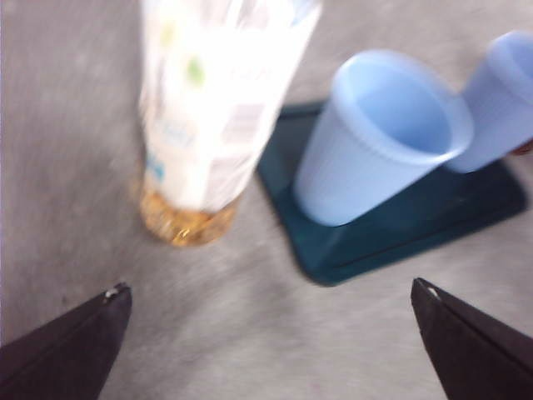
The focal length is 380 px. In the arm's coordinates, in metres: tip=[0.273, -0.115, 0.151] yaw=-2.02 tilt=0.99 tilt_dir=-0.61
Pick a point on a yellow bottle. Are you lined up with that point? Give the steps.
Yellow bottle: pixel (213, 117)
Where the gripper would land if it went straight down: (222, 371)
Error right in the image: about -0.028 m
Error up in the image: about 0.067 m
Image right, in the arm's axes = (cos(yaw), sin(yaw)) = (cos(-2.02), sin(-2.02)) = (-0.434, -0.901)
Image up, in the arm's axes = (-sin(yaw), cos(yaw)) = (0.901, -0.434)
Move = error right * image right + error up * image up = -0.028 * (-0.434, -0.901) + 0.067 * (0.901, -0.434) = (0.073, -0.004) m
Goal = tip + move = (0.273, -0.115) + (0.073, -0.004) = (0.346, -0.119) m
Length of the move = sqrt(0.073^2 + (-0.004)^2) = 0.073 m
Lined up (within 0.02 m)? 0.073 >= 0.02, so no
